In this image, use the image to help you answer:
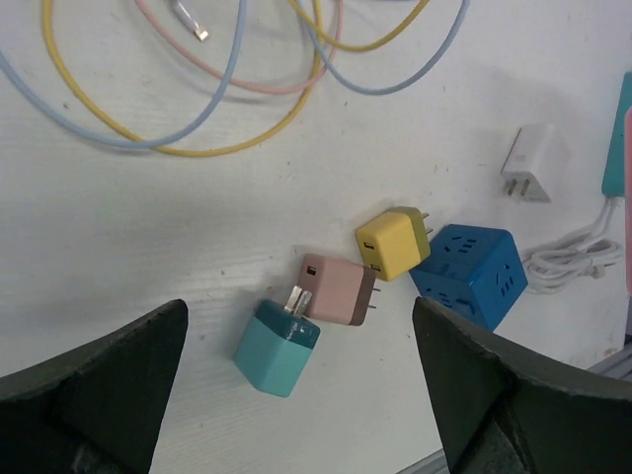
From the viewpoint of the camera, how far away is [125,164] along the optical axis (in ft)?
0.637

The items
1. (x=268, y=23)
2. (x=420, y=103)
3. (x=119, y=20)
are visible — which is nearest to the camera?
(x=119, y=20)

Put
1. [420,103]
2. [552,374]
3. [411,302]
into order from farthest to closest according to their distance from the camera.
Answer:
[411,302] → [420,103] → [552,374]

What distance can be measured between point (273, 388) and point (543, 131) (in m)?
0.327

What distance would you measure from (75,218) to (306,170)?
0.133 meters

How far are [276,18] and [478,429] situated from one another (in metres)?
0.233

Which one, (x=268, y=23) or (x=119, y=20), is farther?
(x=268, y=23)

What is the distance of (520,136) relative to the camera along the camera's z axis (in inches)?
14.50

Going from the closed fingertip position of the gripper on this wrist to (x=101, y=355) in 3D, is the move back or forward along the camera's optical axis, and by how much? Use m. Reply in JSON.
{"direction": "back", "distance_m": 0.057}

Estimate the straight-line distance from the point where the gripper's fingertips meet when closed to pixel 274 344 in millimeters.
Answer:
75

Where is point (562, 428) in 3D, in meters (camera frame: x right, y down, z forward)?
(0.038, 0.030, 0.060)

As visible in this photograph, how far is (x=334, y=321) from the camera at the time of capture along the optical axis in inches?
9.78

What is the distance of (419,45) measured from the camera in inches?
11.46

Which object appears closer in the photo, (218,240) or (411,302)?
(218,240)

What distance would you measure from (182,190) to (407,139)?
0.174m

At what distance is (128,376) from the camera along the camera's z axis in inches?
3.98

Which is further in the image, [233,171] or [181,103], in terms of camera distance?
[233,171]

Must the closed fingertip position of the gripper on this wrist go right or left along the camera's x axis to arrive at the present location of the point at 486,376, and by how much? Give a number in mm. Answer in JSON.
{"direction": "right", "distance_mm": 45}

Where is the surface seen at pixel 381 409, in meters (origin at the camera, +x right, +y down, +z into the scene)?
(0.049, 0.141, 0.319)

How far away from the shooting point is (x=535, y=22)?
1.211ft

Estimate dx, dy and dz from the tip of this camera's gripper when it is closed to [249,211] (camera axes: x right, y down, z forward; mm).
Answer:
(-36, -42, 86)

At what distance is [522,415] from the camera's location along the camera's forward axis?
0.071 meters

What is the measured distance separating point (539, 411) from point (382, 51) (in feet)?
0.869

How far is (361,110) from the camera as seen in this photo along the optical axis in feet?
0.886

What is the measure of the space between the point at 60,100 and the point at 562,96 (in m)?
0.457

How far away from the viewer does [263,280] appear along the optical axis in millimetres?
245

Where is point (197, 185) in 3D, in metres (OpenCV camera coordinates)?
(-0.070, -0.031, 0.215)
